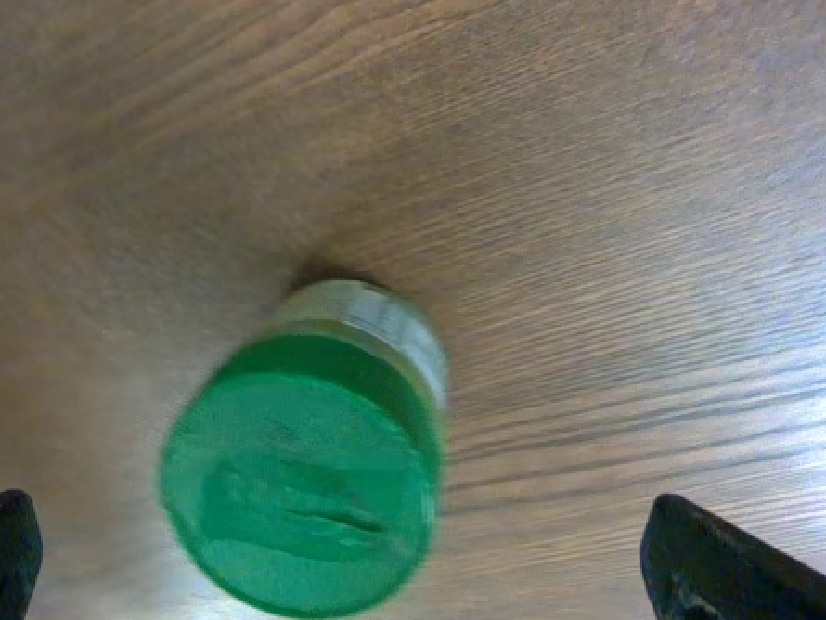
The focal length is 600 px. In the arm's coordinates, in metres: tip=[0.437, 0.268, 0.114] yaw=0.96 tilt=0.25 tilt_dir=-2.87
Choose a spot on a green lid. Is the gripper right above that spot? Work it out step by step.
Green lid: pixel (299, 455)
Where the gripper would land: (365, 429)
Error right in the image: about -0.014 m
Error up in the image: about -0.008 m
Image right, in the arm's axes = (cos(yaw), sin(yaw)) = (cos(0.96), sin(0.96)) = (0.574, 0.819)
Image up, in the arm's axes = (-sin(yaw), cos(yaw)) = (-0.819, 0.574)
Move = error right * image right + error up * image up = -0.014 * (0.574, 0.819) + (-0.008) * (-0.819, 0.574) = (-0.001, -0.016) m
Target = tip + move = (0.437, 0.268) + (-0.001, -0.016) = (0.436, 0.252) m
Length of the move = sqrt((-0.001)^2 + (-0.016)^2) = 0.016 m
Lined up (within 0.02 m)? 0.016 < 0.02, so yes
